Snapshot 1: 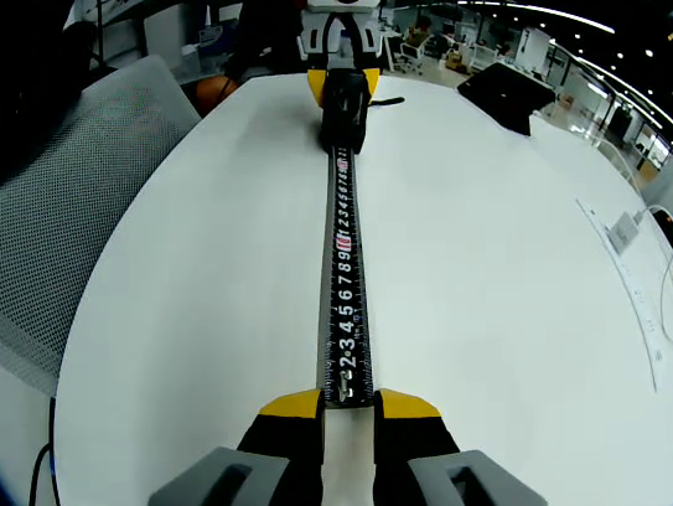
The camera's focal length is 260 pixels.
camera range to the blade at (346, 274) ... 6.3 inches
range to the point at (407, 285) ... 6.6 inches
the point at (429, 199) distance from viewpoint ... 8.9 inches
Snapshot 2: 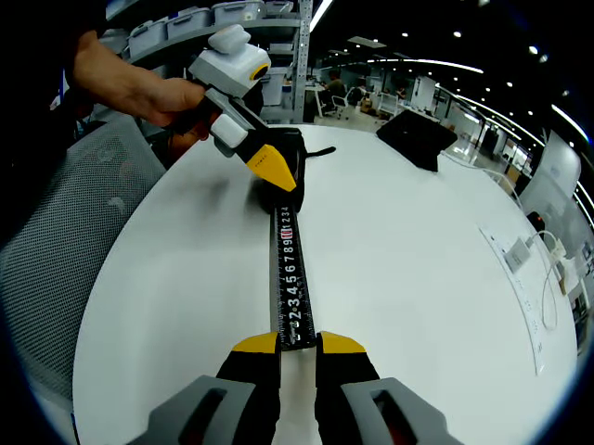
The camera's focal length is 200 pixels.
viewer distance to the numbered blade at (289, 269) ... 5.8 inches
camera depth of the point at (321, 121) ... 127.5 inches
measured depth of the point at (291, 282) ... 5.4 inches
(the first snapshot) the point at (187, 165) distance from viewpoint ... 10.2 inches
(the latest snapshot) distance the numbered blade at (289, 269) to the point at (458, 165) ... 29.4 inches
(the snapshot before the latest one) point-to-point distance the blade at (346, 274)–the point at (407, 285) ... 1.7 inches
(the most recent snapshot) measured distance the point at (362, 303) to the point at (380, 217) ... 5.0 inches
